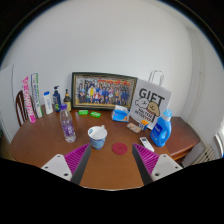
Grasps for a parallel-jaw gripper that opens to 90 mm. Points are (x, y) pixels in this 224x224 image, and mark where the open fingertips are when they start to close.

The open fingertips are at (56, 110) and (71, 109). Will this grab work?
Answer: Yes

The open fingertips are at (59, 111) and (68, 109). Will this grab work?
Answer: Yes

